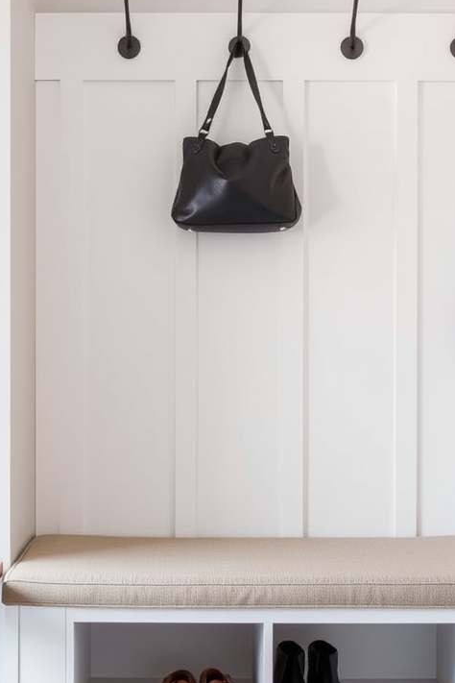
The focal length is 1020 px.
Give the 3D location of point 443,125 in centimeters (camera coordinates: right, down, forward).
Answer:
(60, -59, 284)

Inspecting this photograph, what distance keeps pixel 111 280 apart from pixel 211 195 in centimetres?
39

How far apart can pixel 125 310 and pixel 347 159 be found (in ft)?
2.41

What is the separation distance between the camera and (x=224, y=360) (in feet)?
9.23

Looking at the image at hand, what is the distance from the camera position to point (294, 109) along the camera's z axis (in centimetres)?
284

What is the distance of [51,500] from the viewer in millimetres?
2806

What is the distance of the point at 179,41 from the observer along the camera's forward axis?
2838 millimetres

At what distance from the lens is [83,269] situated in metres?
2.82

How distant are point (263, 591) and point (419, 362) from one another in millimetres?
857

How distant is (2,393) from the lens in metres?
2.49

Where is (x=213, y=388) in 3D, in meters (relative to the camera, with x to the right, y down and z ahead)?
(-0.04, 0.13, 2.82)

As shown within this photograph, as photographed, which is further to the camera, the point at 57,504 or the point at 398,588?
the point at 57,504

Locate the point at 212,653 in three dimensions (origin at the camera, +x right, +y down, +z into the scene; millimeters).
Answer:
(-42, 870, 2781)

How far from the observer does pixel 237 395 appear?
2.81 meters

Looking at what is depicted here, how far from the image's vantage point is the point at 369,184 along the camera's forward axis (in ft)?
9.30

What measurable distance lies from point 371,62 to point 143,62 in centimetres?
62

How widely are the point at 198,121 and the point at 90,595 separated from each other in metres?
1.32

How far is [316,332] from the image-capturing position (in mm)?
2821

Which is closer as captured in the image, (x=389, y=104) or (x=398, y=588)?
(x=398, y=588)

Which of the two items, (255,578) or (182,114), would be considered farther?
(182,114)

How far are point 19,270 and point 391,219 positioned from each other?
39.9 inches
